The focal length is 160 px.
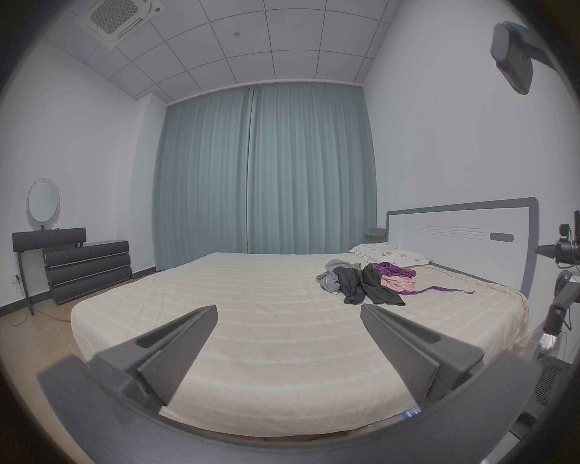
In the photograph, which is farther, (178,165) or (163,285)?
(178,165)

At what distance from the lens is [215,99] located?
1866 mm

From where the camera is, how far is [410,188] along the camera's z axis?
121.2cm

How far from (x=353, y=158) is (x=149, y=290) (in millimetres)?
2381

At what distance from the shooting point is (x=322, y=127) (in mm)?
1852

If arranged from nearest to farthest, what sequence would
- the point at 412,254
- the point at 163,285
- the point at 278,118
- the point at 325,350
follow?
the point at 325,350 < the point at 163,285 < the point at 412,254 < the point at 278,118

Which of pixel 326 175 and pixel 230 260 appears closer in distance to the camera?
pixel 230 260

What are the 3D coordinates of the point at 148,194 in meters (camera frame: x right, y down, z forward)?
(-2.197, -0.578, 1.887)

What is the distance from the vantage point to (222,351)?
324 millimetres

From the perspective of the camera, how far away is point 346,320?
47.2 cm

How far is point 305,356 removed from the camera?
326 millimetres

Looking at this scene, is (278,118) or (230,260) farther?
(278,118)

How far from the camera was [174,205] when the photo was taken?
1.976m

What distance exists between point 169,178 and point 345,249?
9.036 feet

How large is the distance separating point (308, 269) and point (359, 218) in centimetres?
125.0

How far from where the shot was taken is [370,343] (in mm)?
347

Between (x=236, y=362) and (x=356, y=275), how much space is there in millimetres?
652

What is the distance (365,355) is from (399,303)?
335mm

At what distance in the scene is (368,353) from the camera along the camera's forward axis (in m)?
0.311

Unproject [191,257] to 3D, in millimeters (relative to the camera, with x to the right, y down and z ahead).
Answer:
(-1411, 366, 2013)

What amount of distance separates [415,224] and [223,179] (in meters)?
2.221

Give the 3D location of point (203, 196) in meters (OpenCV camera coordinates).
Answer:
(-1.177, -0.486, 1.951)

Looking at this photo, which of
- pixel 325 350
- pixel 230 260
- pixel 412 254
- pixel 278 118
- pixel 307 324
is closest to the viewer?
pixel 325 350
